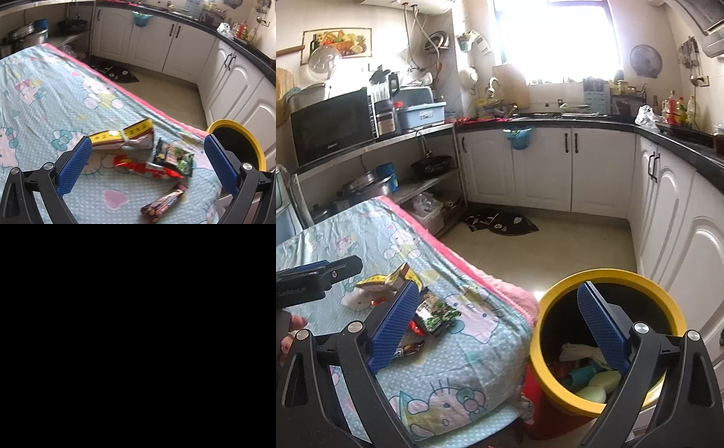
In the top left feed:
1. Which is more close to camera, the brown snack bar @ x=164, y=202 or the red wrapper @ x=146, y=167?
The brown snack bar, I think.
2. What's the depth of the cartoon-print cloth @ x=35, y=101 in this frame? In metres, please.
Looks like 0.241 m.
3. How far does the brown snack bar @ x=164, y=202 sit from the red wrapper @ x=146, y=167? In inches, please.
~2.4 in
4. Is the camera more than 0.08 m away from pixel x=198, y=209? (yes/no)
yes
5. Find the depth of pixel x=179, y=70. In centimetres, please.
I'd estimate 138.4 cm.
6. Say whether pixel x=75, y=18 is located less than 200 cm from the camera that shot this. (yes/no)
yes
